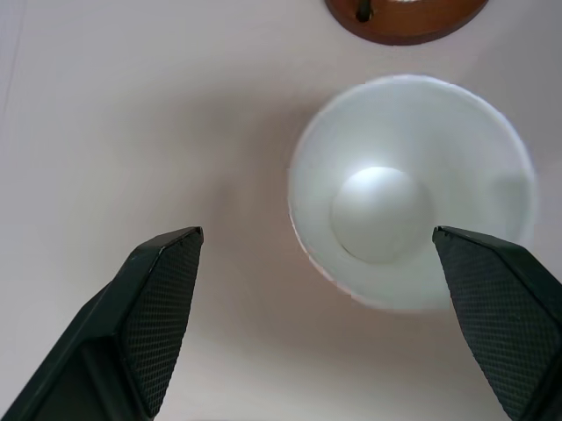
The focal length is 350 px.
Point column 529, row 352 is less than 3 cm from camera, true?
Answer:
nope
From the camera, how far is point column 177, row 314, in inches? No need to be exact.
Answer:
around 3 in
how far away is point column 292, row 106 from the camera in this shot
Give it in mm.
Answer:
around 204 mm
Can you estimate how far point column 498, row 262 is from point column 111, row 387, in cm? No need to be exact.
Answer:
around 8 cm
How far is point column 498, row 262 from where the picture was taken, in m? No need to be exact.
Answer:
around 0.07 m
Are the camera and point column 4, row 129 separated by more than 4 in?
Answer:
yep
